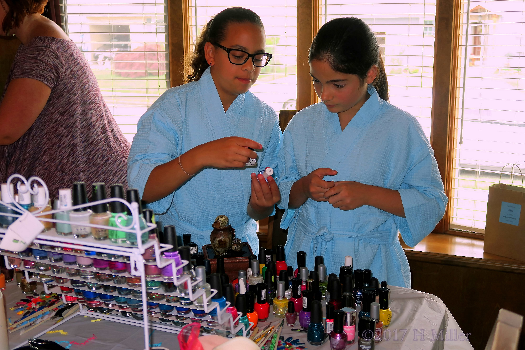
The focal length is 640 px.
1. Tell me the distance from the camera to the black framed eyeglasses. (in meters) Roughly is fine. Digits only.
1.5
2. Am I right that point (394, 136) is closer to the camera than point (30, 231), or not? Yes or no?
No.
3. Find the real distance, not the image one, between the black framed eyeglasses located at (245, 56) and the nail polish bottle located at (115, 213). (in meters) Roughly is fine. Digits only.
0.6
